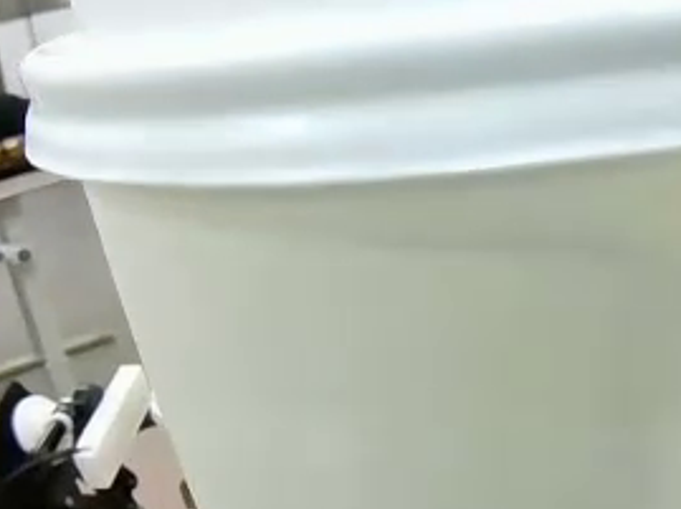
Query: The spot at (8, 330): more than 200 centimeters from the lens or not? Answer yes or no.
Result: yes
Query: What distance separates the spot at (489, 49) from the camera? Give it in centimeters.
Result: 5.5
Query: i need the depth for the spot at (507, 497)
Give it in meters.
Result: 0.069
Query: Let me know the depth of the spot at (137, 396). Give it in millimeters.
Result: 502
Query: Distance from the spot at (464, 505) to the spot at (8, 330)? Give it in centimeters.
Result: 382.6
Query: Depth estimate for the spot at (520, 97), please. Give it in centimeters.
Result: 5.6
